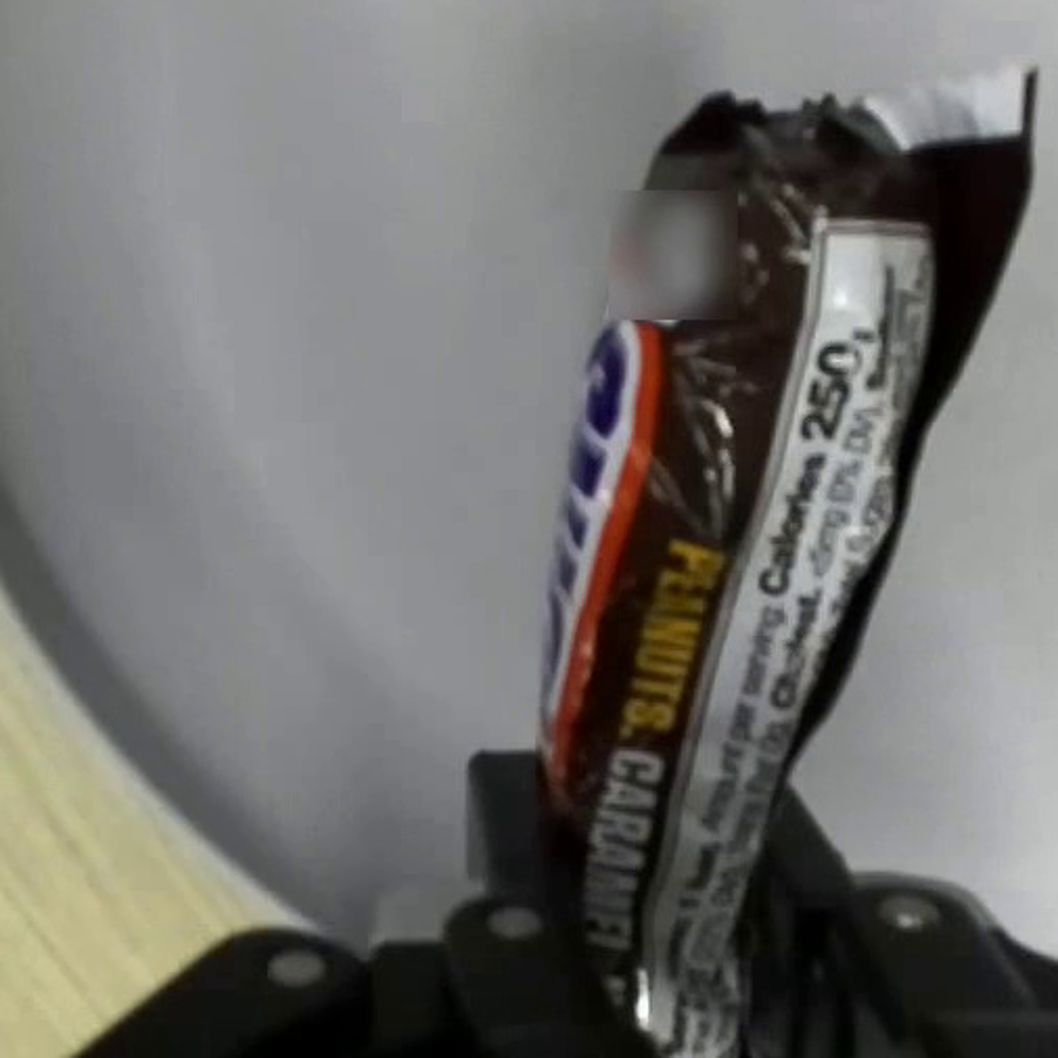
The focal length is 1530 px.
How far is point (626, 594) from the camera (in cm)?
13.0
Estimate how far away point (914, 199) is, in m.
0.114
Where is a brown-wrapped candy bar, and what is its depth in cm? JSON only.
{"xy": [757, 410], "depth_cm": 12.0}
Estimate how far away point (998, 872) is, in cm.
21.1
